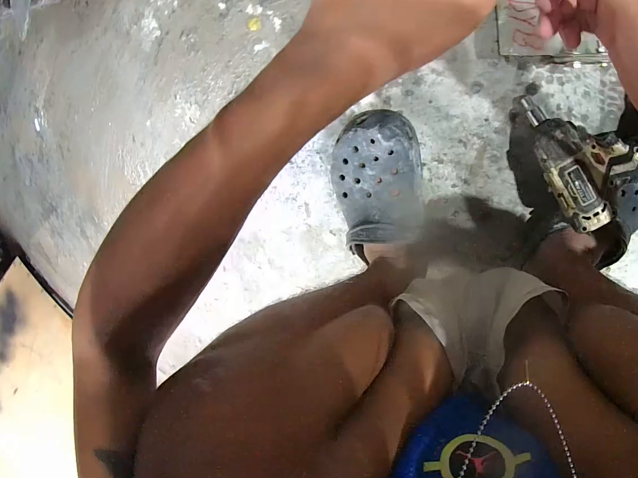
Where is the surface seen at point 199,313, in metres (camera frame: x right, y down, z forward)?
(-0.342, 0.197, 0.909)

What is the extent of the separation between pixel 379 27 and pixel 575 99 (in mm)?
330

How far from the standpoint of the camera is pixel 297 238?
1.916 feet

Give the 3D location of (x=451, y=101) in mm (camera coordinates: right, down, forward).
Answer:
(144, -161, 355)

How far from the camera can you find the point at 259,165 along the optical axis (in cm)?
15.6

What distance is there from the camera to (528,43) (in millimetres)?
253

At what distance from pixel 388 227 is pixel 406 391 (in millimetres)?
222

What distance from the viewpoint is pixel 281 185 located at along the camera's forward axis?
525 mm

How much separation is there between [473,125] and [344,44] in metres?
0.31

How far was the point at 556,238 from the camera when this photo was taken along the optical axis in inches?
13.89

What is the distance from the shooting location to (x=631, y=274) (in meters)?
0.40

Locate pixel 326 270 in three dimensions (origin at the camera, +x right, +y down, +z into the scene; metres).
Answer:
(0.013, 0.057, 0.622)

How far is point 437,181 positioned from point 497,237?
0.418 feet

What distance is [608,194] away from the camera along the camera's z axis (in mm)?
254

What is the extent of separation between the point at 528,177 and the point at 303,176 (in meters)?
0.31

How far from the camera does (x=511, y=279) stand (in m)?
0.31

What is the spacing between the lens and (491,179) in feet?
1.31
